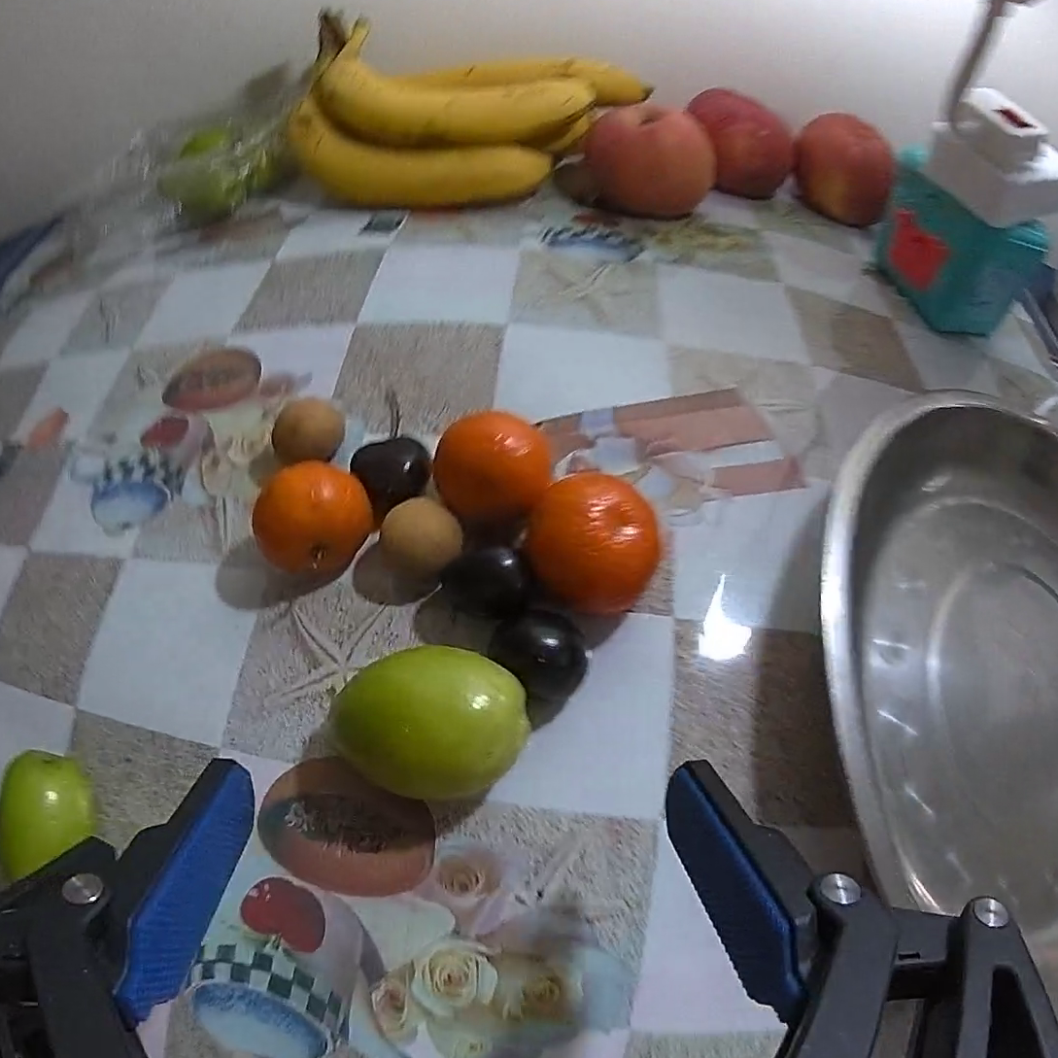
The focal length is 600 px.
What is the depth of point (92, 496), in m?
0.23
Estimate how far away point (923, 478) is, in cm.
17.2
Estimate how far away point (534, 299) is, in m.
0.24
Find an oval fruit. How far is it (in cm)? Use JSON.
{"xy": [433, 721], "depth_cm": 13.8}
